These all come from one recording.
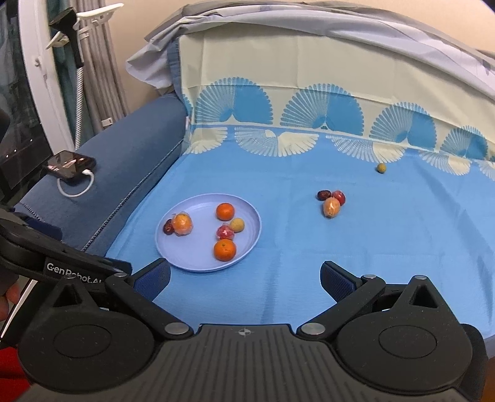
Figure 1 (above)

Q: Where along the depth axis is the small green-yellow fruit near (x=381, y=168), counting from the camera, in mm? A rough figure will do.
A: 535 millimetres.
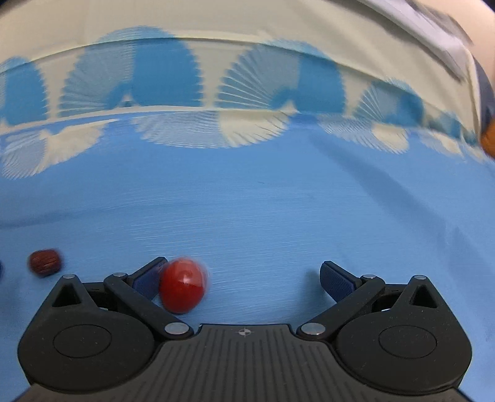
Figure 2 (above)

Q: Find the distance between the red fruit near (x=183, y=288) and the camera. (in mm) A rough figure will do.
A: Roughly 113 millimetres.
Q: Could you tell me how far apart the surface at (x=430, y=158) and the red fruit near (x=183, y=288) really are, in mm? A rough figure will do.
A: About 569 millimetres apart.
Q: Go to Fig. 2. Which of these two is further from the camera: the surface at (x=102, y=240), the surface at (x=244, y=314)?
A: Looks like the surface at (x=102, y=240).
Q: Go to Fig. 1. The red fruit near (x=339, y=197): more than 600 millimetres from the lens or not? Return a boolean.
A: false
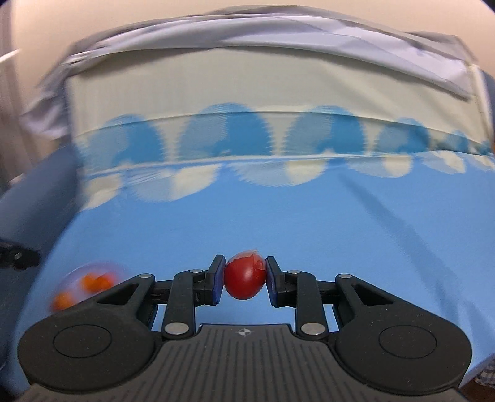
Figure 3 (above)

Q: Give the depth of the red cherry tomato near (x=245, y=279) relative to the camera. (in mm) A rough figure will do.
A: I'd estimate 119 millimetres.
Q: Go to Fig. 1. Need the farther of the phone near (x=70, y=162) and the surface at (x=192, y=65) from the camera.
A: The more distant is the surface at (x=192, y=65).
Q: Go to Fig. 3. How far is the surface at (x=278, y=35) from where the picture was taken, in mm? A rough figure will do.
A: The surface at (x=278, y=35) sits about 498 millimetres away.
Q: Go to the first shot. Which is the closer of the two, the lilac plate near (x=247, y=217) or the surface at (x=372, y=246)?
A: The surface at (x=372, y=246) is closest.
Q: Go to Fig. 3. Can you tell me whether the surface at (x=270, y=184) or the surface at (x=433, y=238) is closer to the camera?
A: Should be the surface at (x=433, y=238).
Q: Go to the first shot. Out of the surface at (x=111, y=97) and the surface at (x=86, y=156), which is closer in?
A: The surface at (x=86, y=156), by the look of it.
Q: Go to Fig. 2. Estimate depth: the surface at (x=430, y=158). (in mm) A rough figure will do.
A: 405 millimetres.
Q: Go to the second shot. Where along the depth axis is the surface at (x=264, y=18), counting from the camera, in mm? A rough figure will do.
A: It's 322 millimetres away.
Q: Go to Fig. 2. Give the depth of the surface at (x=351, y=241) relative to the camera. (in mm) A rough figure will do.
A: I'd say 205 millimetres.
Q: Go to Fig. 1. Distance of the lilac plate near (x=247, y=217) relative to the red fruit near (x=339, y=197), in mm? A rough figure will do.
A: That's roughly 195 millimetres.
